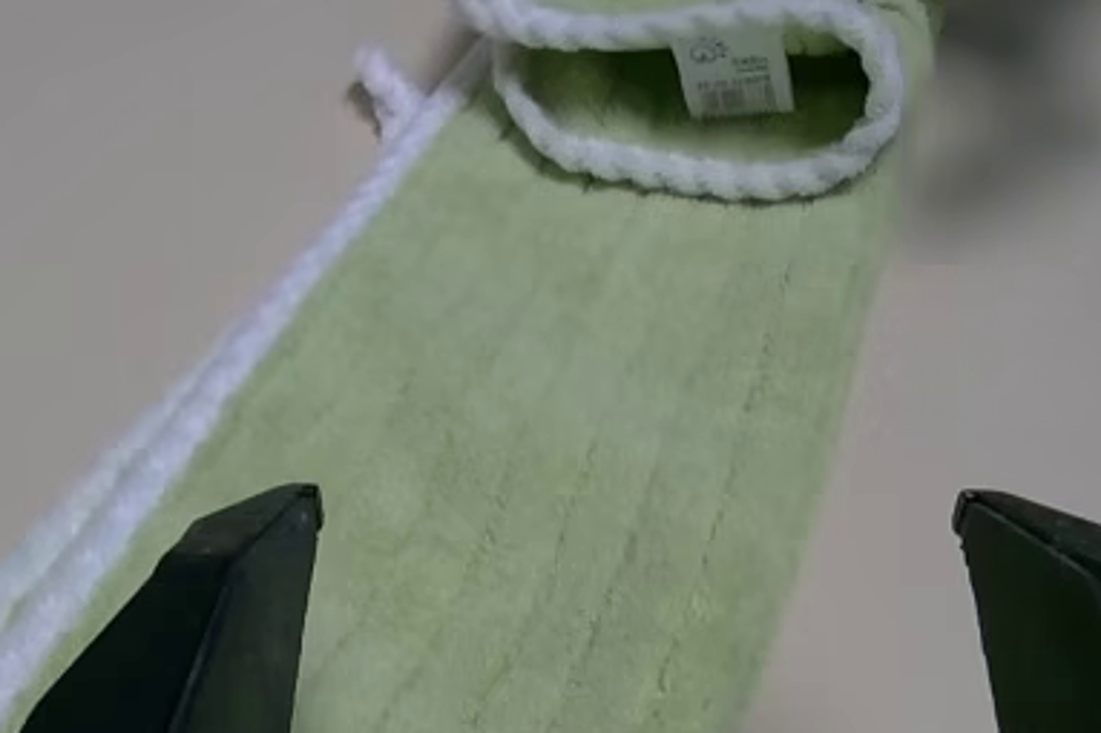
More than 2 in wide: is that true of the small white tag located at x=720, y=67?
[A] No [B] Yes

A

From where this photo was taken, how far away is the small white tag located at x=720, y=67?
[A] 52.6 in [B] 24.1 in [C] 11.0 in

C

